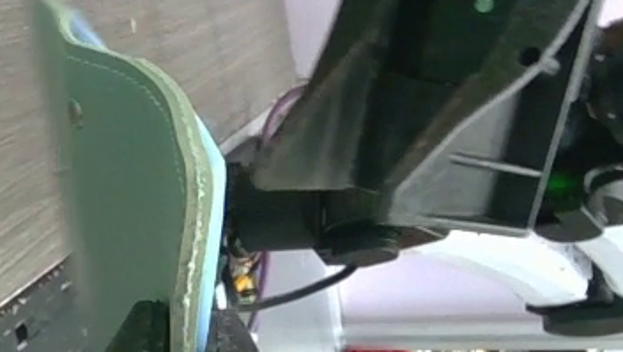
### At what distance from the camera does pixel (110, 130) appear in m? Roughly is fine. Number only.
0.15

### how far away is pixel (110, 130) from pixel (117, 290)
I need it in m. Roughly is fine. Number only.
0.03

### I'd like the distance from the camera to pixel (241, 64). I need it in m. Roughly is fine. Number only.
0.63

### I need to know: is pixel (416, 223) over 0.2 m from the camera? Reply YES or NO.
YES

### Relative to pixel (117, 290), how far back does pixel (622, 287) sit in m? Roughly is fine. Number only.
0.45

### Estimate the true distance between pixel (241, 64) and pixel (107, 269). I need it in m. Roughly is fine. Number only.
0.49

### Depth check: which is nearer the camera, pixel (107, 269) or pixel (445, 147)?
pixel (107, 269)

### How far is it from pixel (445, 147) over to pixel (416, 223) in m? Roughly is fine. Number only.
0.03

